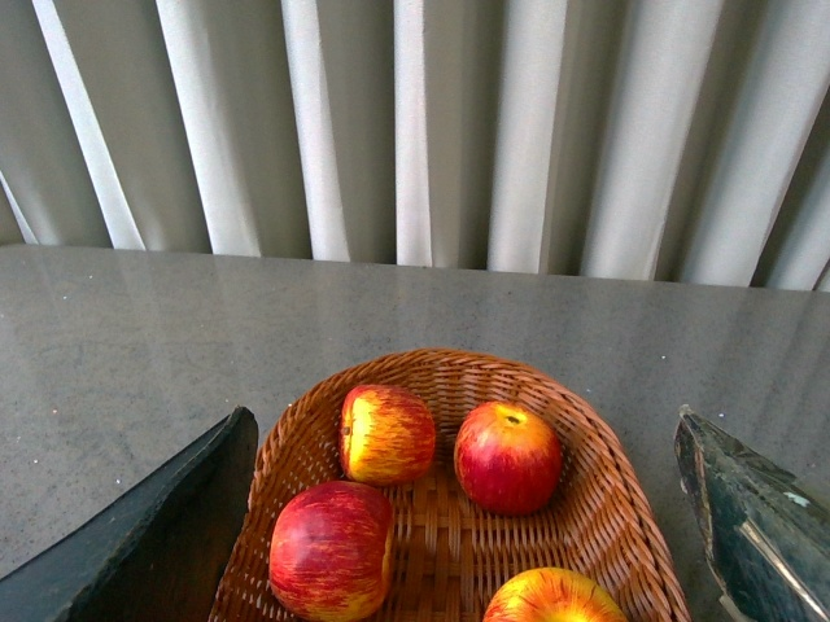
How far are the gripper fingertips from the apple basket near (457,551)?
It measures 25.7 cm.
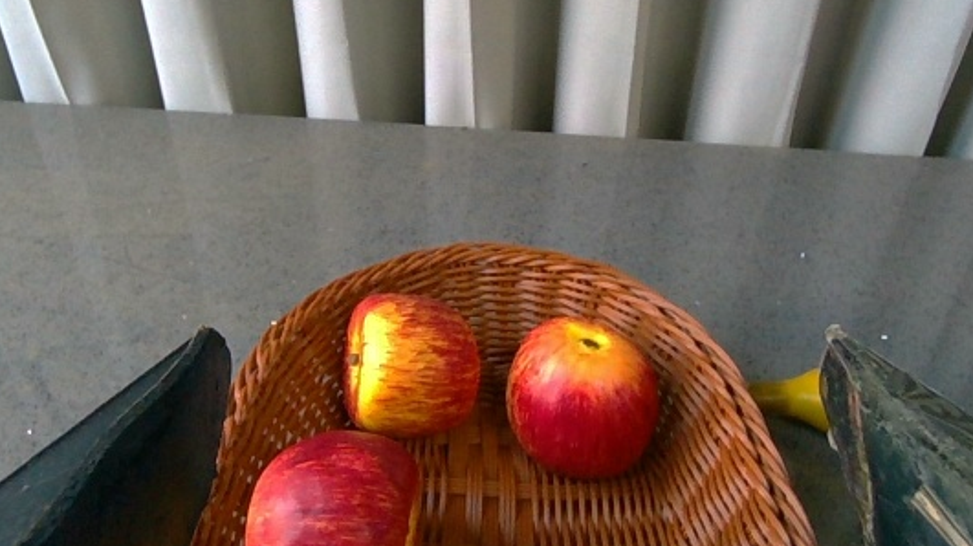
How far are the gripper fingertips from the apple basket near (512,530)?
It measures 25.6 cm.
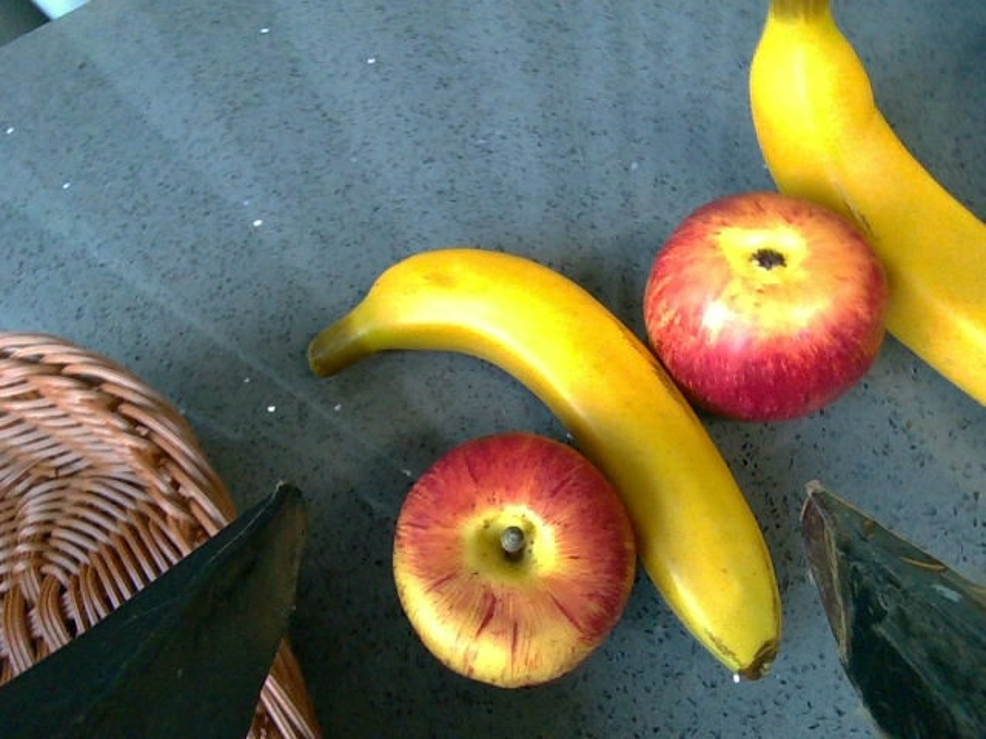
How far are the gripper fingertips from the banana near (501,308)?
It measures 12.0 cm.
